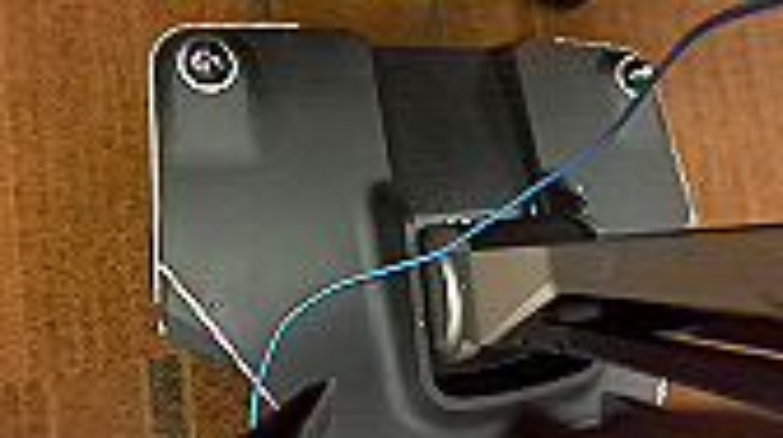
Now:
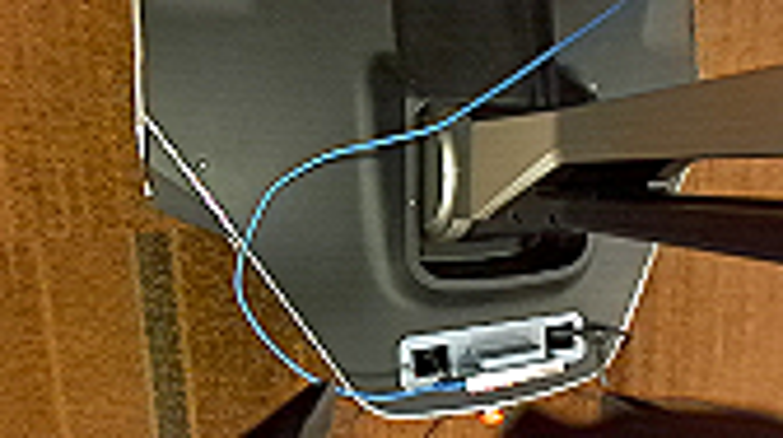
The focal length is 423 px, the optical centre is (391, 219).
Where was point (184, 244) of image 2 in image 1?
[193, 367]
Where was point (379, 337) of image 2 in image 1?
out of view
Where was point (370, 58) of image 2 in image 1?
[368, 189]
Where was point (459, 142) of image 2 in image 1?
[460, 267]
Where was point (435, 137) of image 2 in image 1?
[438, 262]
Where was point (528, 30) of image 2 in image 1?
[513, 146]
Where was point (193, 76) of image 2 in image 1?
[206, 224]
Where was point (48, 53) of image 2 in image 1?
[71, 196]
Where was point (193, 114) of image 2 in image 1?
[207, 258]
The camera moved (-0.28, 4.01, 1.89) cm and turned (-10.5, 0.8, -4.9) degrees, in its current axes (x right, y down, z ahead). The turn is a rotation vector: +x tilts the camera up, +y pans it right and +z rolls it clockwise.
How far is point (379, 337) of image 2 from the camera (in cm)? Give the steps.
In image 1: out of view, so can't triangulate
Depth by eye: about 39.3 cm
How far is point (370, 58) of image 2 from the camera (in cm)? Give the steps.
In image 1: (368, 189)
Lens distortion: small
Without the rotation = (368, 189) rotated by (10.5, -0.8, 4.9) degrees = (367, 107)
Disparity in y = 107 - 58 = 49 px
Pixels from centre = 107 - 219 = -112 px
Depth = (focal length * move down - pixels from centre * move ahead) / disparity = (423 * 4.01 - (-112) * 1.89) / 49 = (1696.23 - (-211.68)) / 49 = 1907.91 / 49 = 38.9 cm
